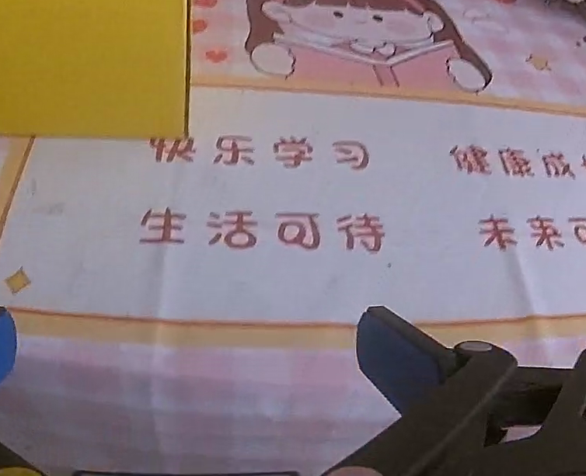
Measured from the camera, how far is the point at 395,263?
1.048 feet

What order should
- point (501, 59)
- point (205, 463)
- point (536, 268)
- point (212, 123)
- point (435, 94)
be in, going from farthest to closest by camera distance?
point (501, 59), point (435, 94), point (212, 123), point (536, 268), point (205, 463)

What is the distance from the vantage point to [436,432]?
73mm

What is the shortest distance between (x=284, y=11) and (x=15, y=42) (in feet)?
0.87

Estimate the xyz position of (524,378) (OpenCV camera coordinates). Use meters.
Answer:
(0.039, 0.024, 0.090)

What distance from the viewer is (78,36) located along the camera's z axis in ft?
0.94

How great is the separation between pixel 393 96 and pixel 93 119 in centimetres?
21.7

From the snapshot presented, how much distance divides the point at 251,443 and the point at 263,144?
19.1 cm

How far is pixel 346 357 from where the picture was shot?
27.8cm

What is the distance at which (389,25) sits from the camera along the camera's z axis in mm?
495

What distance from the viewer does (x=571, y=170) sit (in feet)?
1.31

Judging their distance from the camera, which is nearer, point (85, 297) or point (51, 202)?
point (85, 297)

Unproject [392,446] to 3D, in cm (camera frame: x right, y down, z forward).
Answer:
(1.3, 2.6, 7.0)

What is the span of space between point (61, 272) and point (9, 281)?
0.03 m

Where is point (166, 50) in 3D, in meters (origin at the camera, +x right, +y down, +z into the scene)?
(-0.068, -0.103, 0.304)

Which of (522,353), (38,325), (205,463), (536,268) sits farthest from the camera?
(536,268)

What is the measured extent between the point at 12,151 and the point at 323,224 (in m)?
0.20

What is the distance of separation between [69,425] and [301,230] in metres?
0.16

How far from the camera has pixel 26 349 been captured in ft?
0.82

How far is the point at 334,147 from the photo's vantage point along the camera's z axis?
1.226 feet

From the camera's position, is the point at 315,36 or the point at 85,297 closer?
the point at 85,297

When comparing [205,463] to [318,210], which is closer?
[205,463]

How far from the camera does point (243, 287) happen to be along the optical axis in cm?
29.5
